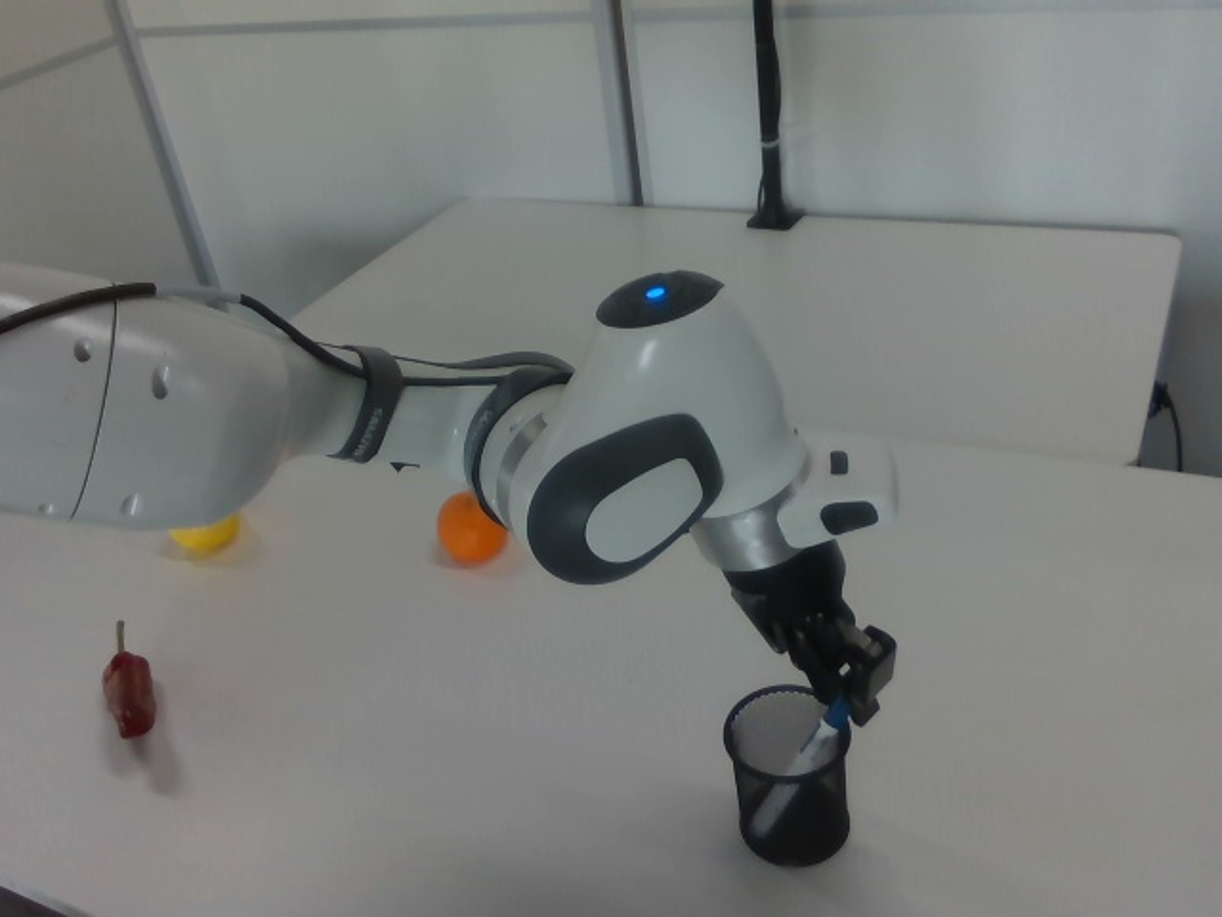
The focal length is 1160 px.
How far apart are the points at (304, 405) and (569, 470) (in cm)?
14.3
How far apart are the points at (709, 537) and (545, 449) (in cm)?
13.1
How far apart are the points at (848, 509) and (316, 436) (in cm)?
30.3
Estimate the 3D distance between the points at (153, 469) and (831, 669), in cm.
45.5
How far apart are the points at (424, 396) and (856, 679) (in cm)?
32.7
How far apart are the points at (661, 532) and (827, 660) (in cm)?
20.2
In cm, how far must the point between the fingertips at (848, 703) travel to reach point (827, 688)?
1.9
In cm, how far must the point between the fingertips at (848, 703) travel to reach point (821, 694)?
2.0
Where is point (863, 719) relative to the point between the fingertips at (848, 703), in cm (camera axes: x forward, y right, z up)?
-2.4, 0.5, -0.5
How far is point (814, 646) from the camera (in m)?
0.752
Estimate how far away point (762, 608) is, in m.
0.723
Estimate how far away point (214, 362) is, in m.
0.499
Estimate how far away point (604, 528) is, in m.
0.606
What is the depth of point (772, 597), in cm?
71.2
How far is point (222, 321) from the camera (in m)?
0.522
